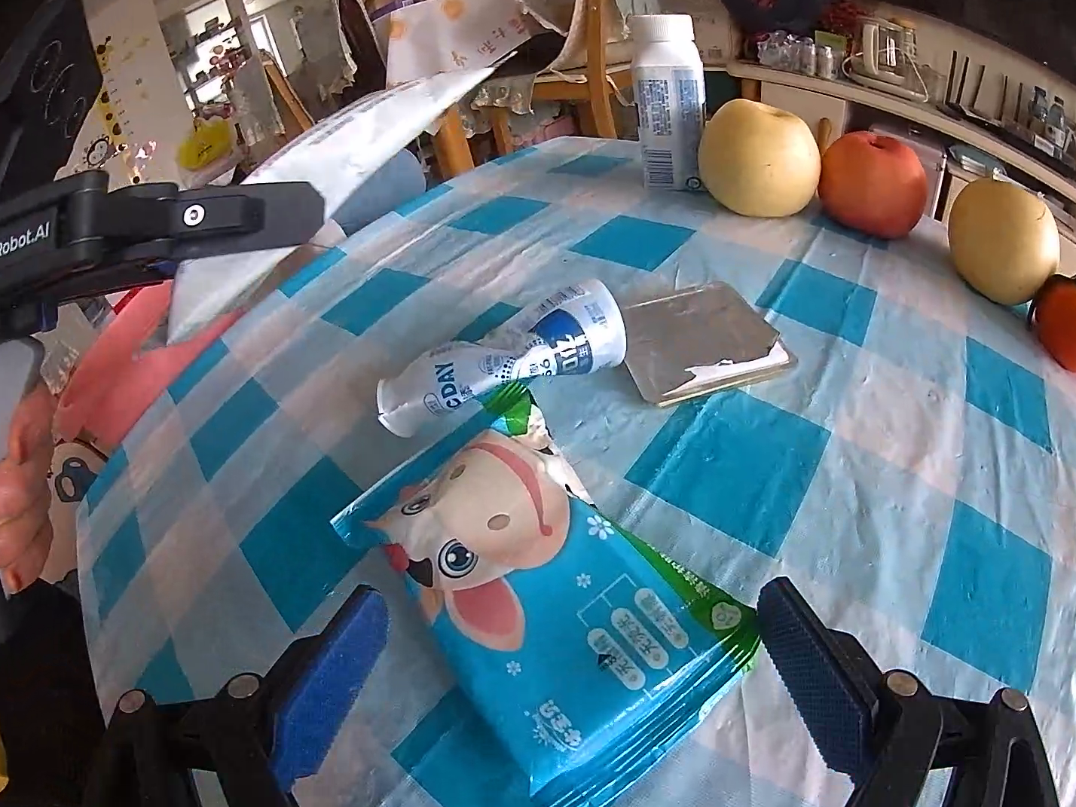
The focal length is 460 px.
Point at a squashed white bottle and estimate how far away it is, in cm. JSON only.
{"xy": [502, 358], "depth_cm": 14.4}
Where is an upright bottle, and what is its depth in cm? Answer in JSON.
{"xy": [669, 101], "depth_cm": 22.9}
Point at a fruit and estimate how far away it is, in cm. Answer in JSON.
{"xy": [871, 184], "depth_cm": 19.5}
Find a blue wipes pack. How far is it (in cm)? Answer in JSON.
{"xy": [570, 629], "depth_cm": 10.1}
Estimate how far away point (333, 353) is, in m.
0.222
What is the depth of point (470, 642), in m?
0.100
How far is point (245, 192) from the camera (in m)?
0.082
